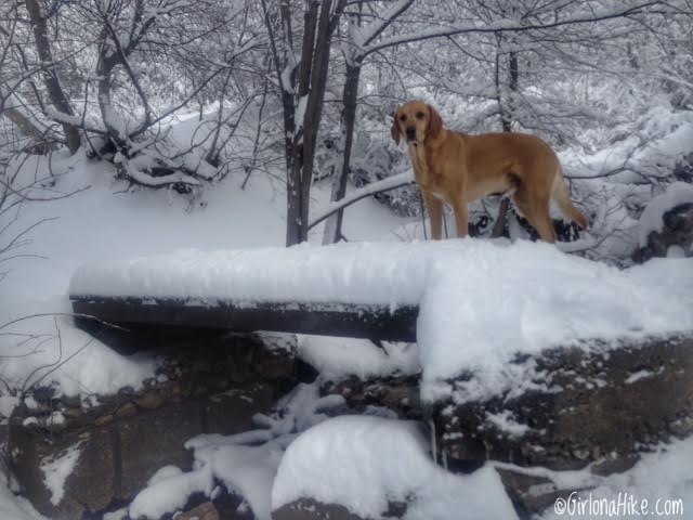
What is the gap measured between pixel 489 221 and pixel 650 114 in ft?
8.38

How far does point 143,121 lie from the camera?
6137 mm

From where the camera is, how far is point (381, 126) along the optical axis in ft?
24.3

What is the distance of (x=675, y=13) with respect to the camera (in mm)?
3682

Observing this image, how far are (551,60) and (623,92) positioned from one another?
226cm

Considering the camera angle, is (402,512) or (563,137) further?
(563,137)

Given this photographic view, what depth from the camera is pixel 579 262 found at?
229 centimetres

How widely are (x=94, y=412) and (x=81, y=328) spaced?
1.91 feet

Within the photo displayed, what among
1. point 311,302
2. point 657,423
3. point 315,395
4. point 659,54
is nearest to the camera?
point 657,423

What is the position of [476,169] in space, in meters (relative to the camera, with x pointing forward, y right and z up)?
(3.41, 0.83, 0.58)

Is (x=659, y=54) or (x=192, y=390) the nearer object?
(x=192, y=390)

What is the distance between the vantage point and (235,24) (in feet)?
19.3

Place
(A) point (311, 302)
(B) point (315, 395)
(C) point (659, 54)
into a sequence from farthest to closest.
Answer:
(C) point (659, 54) > (B) point (315, 395) > (A) point (311, 302)

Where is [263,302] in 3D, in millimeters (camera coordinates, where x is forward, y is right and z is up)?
(2551, -396, -204)

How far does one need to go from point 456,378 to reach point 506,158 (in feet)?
7.24

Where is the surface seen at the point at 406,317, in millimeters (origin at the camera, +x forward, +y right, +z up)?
(2180, 245, -237)

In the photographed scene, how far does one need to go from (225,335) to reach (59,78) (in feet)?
14.0

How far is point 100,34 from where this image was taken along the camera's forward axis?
5438 mm

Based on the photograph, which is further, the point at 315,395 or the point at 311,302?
the point at 315,395

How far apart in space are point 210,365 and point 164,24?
4260 millimetres

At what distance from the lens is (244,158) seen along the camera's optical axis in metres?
6.69

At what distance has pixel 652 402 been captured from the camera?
1.78 meters

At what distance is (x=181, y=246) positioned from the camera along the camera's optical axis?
19.0 ft
